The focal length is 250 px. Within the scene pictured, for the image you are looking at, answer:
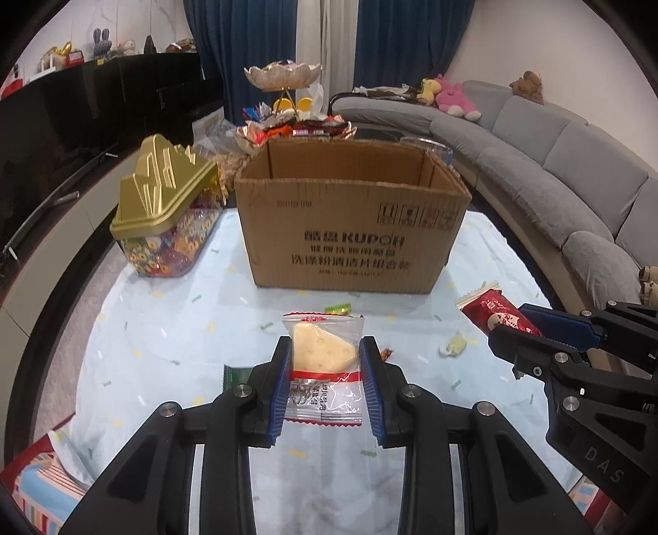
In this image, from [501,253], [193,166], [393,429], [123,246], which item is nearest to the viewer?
[393,429]

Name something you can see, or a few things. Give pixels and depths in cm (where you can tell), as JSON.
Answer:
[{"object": "gold-lidded candy jar", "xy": [164, 210], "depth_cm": 26.7}, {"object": "open cardboard box", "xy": [349, 231], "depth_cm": 24.6}, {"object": "tiered snack dish", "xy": [283, 119], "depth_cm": 58.4}, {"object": "grey sofa", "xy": [575, 173]}, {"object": "black TV cabinet", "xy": [82, 124]}, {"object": "clear-wrapped cheese-shaped cake", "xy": [323, 350]}]

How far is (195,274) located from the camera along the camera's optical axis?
33.3cm

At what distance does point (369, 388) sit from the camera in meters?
0.091

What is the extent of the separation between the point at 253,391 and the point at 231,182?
0.564 meters

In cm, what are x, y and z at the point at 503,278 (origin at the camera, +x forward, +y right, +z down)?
(34.0, 29.1, -0.2)

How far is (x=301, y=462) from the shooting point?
0.180 m

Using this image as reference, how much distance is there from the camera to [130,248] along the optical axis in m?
0.285

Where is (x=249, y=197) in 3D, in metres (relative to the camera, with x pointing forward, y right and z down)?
(0.220, -0.071, -0.076)

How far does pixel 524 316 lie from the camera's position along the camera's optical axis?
112 mm

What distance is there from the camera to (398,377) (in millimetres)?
87

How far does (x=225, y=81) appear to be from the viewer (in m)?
1.773

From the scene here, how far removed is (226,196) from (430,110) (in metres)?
1.953

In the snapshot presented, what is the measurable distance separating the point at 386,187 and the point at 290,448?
0.248 metres

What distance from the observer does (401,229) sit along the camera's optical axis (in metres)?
0.240

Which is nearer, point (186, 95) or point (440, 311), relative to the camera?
point (440, 311)

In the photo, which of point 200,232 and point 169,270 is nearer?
point 169,270

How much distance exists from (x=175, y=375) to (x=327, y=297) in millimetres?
205
